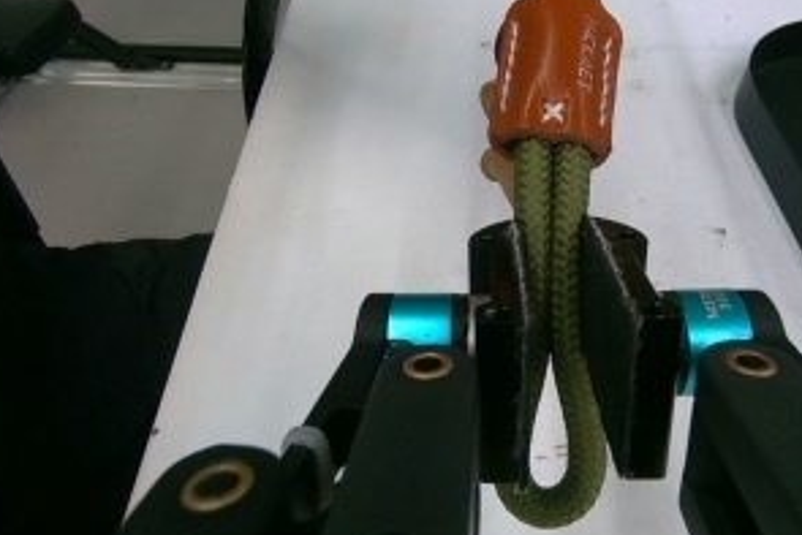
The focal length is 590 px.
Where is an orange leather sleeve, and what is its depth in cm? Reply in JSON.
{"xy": [561, 39], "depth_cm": 9.5}
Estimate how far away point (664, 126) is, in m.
0.364
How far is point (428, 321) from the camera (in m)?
0.074
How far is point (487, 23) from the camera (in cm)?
43.6
